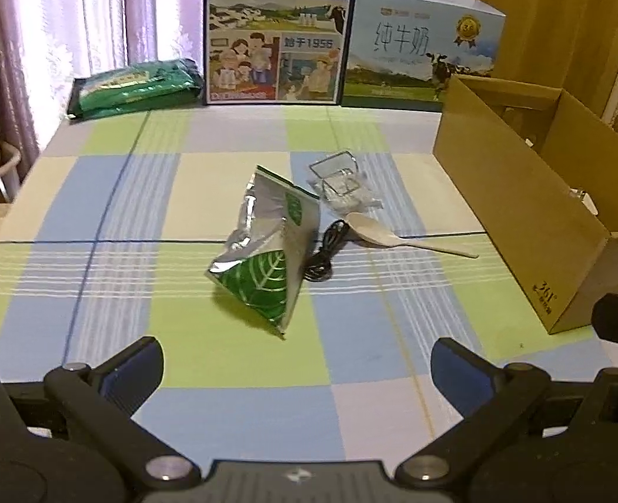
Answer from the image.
Is the spot at pixel (31,67) located more distant from the camera compared to the spot at pixel (91,241)? Yes or no? -> Yes.
What depth does the camera see the spot at pixel (569,341) at? -> Approximately 383 millimeters.
Check the photo: how much farther is the spot at pixel (581,109) than the spot at pixel (139,297)? -> Approximately 152 millimeters.
How far are the spot at pixel (139,297) and the spot at pixel (581,109) from each other? -> Approximately 628 millimeters.
